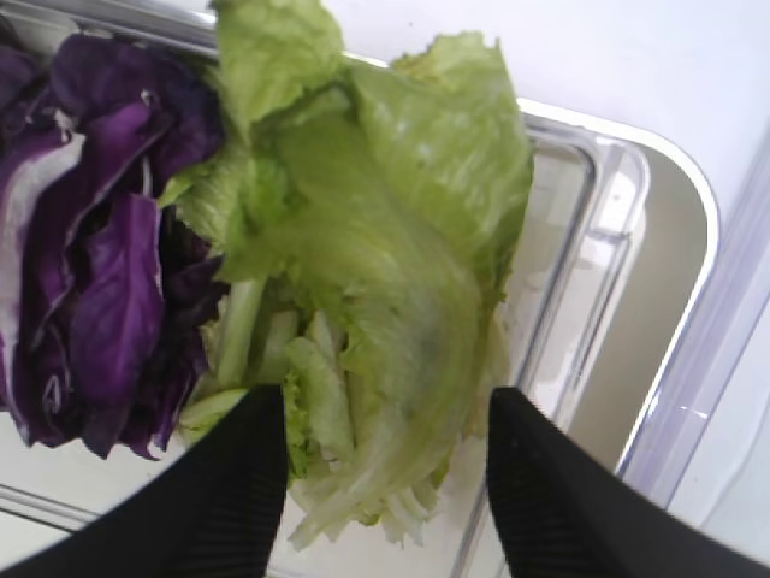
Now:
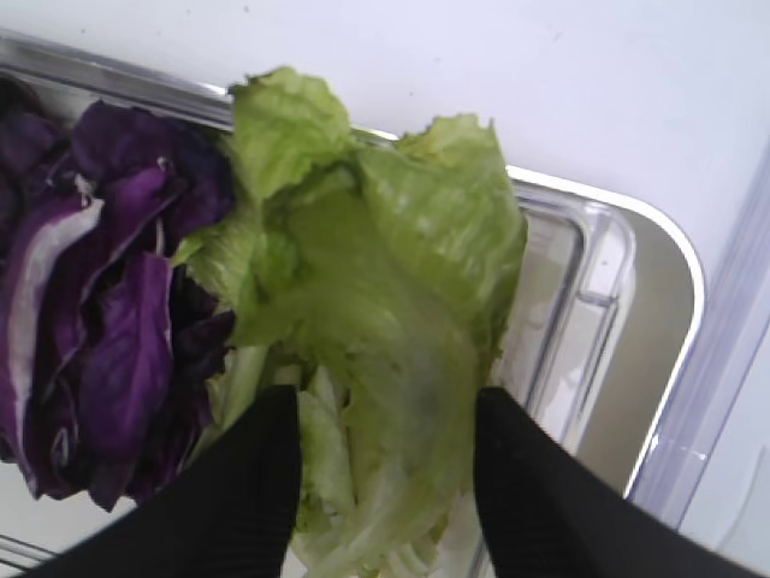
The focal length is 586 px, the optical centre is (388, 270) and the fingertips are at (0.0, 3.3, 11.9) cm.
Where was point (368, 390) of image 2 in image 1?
[367, 335]
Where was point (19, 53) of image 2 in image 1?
out of view
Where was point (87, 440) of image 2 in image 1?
[79, 387]
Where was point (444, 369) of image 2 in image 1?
[445, 311]
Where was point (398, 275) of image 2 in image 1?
[397, 209]
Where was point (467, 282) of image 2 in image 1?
[471, 214]
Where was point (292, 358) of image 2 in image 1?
[289, 305]
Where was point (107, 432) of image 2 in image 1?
[99, 380]
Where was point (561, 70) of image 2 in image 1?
out of view
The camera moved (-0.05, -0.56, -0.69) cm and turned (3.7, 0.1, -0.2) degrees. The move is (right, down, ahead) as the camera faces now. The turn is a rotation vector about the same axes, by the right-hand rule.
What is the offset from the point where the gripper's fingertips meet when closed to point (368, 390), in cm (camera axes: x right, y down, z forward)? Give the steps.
In image 1: (367, 335)
Lens distortion: small
Corrected for the turn = (367, 335) rotated by (-3.7, -0.1, 0.2) degrees = (365, 374)
Shift in y = 374 − 390 = -16 px
Pixels from centre = 374 − 270 = 104 px
Depth = (focal length × move down − pixels from centre × move ahead) / shift = (586 × (-0.56) − 104 × (-0.69)) / (-16) = (-328.16 − (-71.76)) / (-16) = -256.4 / (-16) = 16.0 cm
Right of the camera = (x − centre x) × depth / focal length = (368 − 388) × 16.0 / 586 = -0.5 cm
Down from the camera = (y − centre y) × depth / focal length = (390 − 270) × 16.0 / 586 = 3.3 cm
Offset = (right, down, depth) − fingertips = (-0.5, 3.3, 16.0) − (0.0, 3.3, 11.9) = (-0.5, 0.0, 4.1) cm
Between the fingers? no
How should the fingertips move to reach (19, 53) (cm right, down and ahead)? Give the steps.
In image 1: out of view, so can't triangulate
Estimated depth ≈ 16.5 cm
Right of the camera = (x − centre x) × depth / focal length = (19 − 388) × 16.5 / 586 = -10.4 cm
Down from the camera = (y − centre y) × depth / focal length = (53 − 270) × 16.5 / 586 = -6.1 cm
Offset = (right, down, depth) − fingertips = (-10.4, -6.1, 16.5) − (0.0, 3.3, 11.9) = (-10.4, -9.4, 4.6) cm
Between the fingers? no
